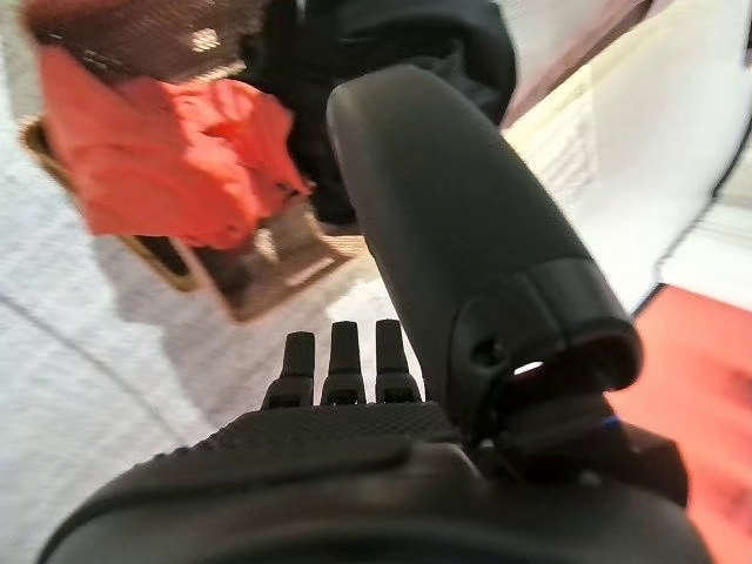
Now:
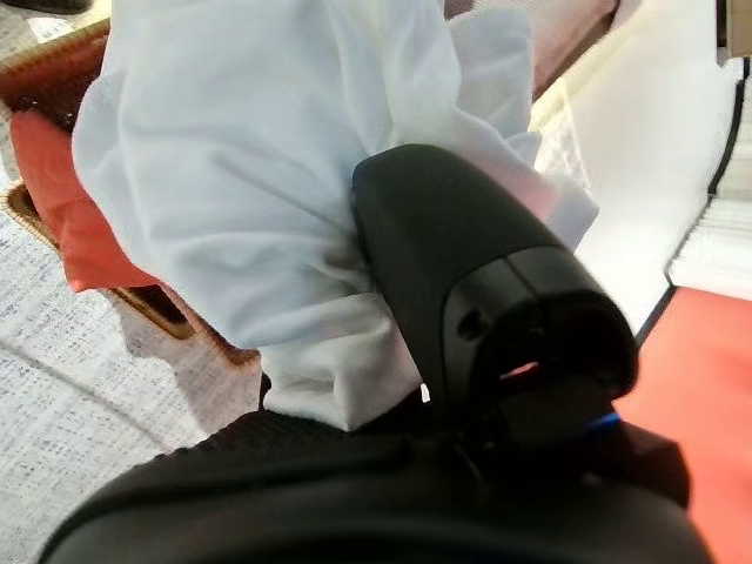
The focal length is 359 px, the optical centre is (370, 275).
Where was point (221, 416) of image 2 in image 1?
[215, 369]
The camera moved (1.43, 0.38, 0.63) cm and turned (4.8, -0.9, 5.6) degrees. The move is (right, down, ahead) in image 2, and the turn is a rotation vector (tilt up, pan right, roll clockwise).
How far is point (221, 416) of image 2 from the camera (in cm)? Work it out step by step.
Same point in image 1: (215, 369)
Lens distortion: small
Corrected for the turn = (215, 369) rotated by (-4.8, 0.9, -5.6) degrees = (229, 416)
Parallax in x = 229 - 221 = 8 px, too small to triangulate
Estimated depth ≈ 73.9 cm
